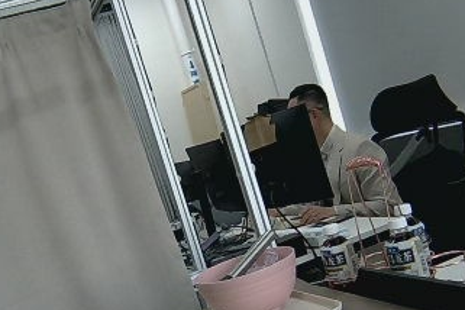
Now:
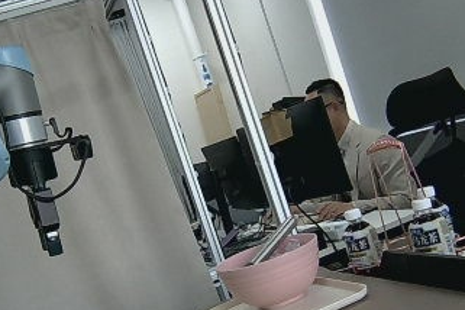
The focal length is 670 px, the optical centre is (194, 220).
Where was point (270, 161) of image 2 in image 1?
[250, 170]
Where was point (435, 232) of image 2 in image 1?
[409, 251]
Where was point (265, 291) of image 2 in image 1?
[242, 305]
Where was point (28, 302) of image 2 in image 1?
[8, 303]
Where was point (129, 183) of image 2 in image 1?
[112, 186]
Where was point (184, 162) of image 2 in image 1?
[167, 167]
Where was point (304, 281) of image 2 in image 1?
[281, 295]
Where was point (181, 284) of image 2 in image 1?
[162, 288]
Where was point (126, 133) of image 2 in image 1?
[110, 137]
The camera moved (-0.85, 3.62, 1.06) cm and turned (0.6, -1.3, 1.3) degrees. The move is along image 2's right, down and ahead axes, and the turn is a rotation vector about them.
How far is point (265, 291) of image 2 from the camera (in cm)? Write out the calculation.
Same point in image 1: (242, 305)
Lens distortion: small
With the camera's turn undone = (242, 305) rotated by (-0.6, 1.3, -1.3) degrees = (259, 311)
Disparity in y = 311 - 291 = 20 px
Pixels from centre = 311 - 220 = 91 px
Depth = (focal length * move down - pixels from centre * move ahead) / disparity = (670 * 3.62 - 91 * 1.06) / 20 = (2425.4 - 96.46) / 20 = 2328.94 / 20 = 116.4 cm
